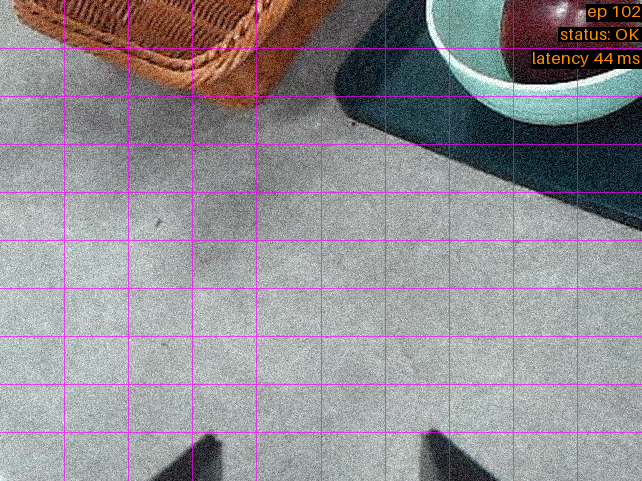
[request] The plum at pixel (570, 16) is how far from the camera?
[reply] 33.8cm
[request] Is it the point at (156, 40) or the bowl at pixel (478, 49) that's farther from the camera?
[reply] The point at (156, 40)
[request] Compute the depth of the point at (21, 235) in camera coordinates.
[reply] 46.4cm
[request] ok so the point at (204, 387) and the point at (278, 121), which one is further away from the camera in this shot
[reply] The point at (278, 121)
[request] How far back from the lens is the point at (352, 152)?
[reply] 41.5cm
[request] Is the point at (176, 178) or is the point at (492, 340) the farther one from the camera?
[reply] The point at (176, 178)
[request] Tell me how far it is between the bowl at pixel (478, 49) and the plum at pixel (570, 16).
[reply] 5.9cm
